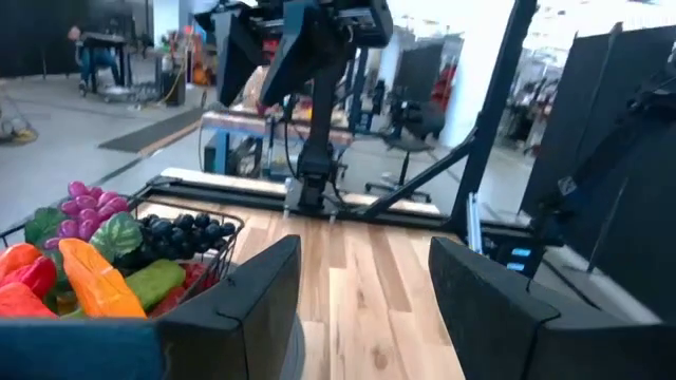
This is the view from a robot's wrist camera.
**Question:** Is the green vegetable at x=151, y=283 left or right of the gripper, and by how much? I need it in inches. Format: JSON Positive means left.
**Answer:** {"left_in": 7.9}

**Question:** how far sideways is the pepper at x=36, y=274 from the tool tip
I need it in inches. Format: JSON Count left as positive.
**Answer:** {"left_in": 10.4}

**Question:** So how far away from us is the green vegetable at x=151, y=283 in this picture? I need it in inches. Format: JSON
**Answer:** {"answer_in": 13.4}

**Question:** How deep is the pepper at x=36, y=274 relative to the fingertips, in the gripper's pointing direction? I need it in inches. Format: JSON
**Answer:** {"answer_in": 5.7}

